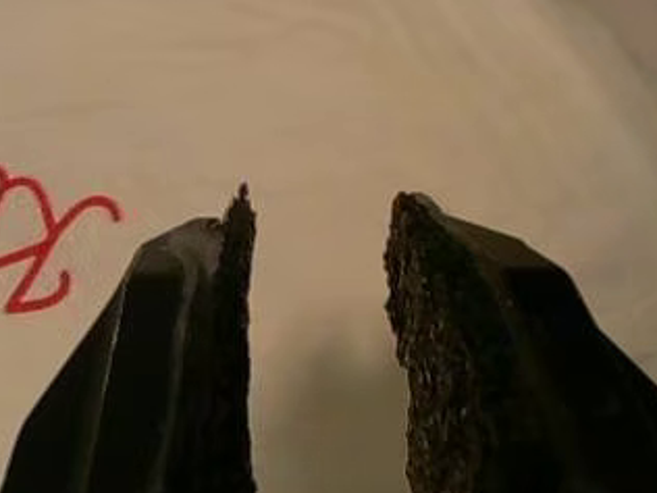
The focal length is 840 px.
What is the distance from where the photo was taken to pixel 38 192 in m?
0.235

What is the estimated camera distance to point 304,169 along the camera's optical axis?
0.236m

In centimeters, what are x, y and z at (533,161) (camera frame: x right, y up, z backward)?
(5.6, 2.4, -23.9)

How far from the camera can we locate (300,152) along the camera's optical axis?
237 millimetres

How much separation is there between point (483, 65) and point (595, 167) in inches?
1.64

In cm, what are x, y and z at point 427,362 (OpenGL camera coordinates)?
(1.1, -1.3, -10.2)

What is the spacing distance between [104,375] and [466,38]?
0.638 feet

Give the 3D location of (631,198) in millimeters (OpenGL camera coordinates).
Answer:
(83, 14, -244)

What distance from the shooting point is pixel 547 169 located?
23.9 cm

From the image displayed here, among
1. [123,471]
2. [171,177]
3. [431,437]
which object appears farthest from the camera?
[171,177]

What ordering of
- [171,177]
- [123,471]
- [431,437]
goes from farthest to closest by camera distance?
[171,177] → [431,437] → [123,471]

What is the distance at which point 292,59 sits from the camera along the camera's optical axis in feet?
0.802

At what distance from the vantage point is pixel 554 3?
25.0 centimetres

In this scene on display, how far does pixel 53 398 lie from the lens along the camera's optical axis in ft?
0.239

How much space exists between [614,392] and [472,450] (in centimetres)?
1.4

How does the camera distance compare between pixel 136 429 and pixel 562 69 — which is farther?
pixel 562 69

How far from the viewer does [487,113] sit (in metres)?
0.240

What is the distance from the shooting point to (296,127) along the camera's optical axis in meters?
0.239

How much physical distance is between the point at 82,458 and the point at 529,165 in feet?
0.628

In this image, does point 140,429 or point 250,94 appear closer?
point 140,429

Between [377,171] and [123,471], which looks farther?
[377,171]

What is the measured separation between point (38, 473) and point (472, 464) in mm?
39
